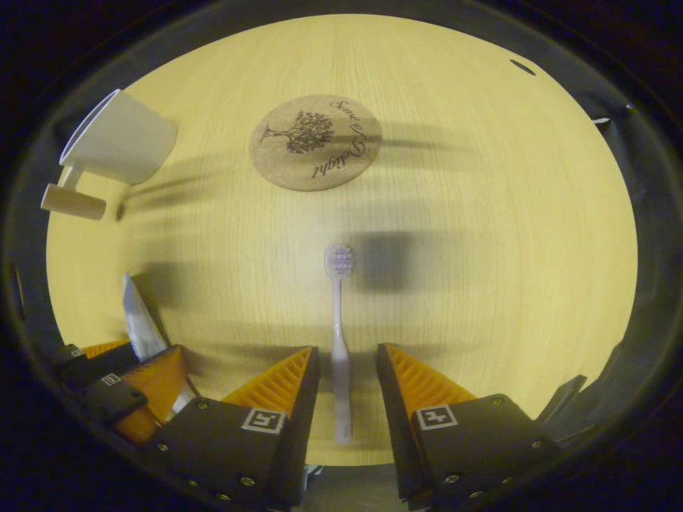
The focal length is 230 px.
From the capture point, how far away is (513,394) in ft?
0.421

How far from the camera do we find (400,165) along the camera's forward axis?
13.3 centimetres

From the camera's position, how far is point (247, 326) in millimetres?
136

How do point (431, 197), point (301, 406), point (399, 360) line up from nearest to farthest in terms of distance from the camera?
point (301, 406), point (399, 360), point (431, 197)

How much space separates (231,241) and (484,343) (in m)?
0.186

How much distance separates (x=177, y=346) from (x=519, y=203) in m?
0.283

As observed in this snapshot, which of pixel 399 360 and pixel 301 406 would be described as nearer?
pixel 301 406

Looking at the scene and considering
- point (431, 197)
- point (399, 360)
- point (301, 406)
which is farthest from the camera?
point (431, 197)

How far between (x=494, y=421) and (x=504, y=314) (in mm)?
103

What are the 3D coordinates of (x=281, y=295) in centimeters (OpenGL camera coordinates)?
(-3.6, -2.6, -13.5)

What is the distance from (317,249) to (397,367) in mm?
86

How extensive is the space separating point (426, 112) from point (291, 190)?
11.8 cm

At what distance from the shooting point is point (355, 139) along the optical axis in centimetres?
13.3

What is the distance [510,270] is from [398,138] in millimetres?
124

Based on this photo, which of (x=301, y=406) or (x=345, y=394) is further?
(x=345, y=394)

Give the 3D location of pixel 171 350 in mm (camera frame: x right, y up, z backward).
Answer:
(-129, -76, -128)

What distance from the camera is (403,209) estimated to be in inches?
5.24

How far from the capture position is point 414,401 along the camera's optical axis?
0.076 m

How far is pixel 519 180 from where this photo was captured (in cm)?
13.0

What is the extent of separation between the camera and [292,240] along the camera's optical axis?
0.135 meters

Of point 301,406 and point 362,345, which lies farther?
point 362,345

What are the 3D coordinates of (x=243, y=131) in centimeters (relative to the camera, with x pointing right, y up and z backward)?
(-6.9, 10.5, -13.7)

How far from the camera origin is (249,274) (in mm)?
136
